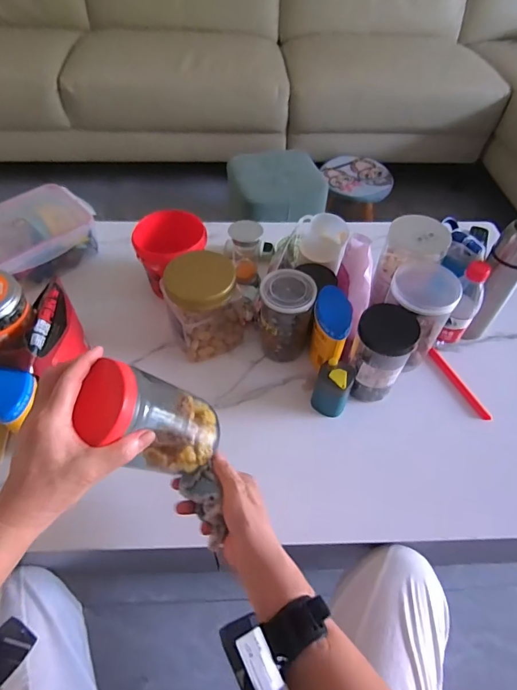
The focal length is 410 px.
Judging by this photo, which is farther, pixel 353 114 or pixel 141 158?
pixel 141 158

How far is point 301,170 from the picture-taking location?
1.342 m

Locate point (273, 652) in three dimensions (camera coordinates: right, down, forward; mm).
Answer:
(13, 270, 358)

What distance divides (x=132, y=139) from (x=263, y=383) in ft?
4.363

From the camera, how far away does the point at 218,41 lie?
144.0 cm

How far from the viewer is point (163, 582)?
85.0 cm

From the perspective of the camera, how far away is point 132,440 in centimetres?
35.8

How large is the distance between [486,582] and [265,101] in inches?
61.27

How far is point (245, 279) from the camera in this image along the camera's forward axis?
812 mm

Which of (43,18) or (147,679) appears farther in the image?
(43,18)

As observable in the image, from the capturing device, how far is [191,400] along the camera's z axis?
0.465m

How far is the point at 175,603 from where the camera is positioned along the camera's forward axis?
0.835 meters

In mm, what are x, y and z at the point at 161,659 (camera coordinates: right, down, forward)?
(-188, 606, 785)

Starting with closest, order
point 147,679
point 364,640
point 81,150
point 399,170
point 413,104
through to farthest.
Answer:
point 364,640 < point 147,679 < point 413,104 < point 81,150 < point 399,170

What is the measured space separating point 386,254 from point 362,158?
3.446ft

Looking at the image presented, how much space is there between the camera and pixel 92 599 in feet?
2.737

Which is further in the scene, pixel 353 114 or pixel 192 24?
pixel 192 24

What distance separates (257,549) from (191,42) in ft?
5.417

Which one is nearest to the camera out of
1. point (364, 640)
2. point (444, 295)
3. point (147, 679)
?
point (364, 640)

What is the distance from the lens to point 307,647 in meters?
0.354

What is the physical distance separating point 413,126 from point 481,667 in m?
1.553

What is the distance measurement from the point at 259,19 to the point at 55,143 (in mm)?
1022

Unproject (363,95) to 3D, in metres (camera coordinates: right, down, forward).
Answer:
(0.366, -0.872, 1.423)
